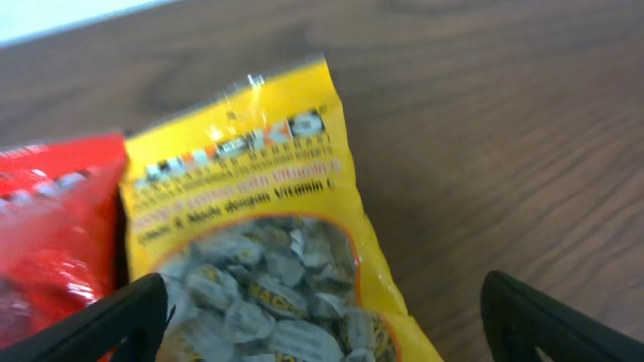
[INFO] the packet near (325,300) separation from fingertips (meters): 0.02
